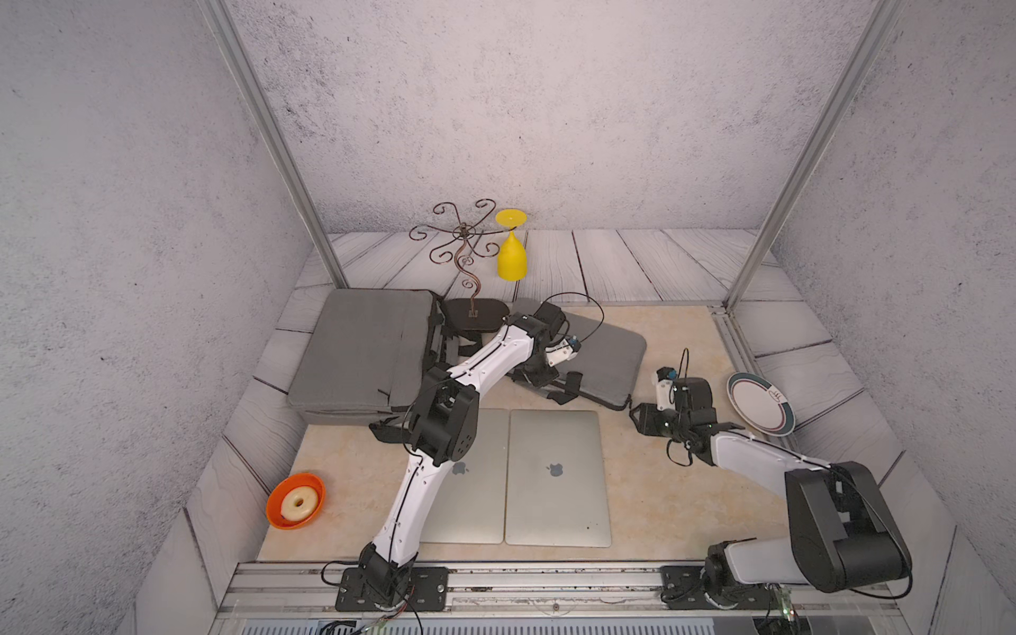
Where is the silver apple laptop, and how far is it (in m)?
(460, 506), 1.088 m
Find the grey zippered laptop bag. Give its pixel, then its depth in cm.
(368, 354), 101.4 cm
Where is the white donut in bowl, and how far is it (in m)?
(298, 505), 0.817 m
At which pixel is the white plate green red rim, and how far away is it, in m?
(761, 404), 1.022 m
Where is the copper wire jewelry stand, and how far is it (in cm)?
(472, 314), 118.8 cm
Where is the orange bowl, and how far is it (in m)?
(274, 499), 0.812 m
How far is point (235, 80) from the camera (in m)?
0.78
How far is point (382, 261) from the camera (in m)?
1.16
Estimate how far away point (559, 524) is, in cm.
81.1
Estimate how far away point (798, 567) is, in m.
0.47
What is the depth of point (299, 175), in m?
0.95
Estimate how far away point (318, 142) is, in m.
0.90
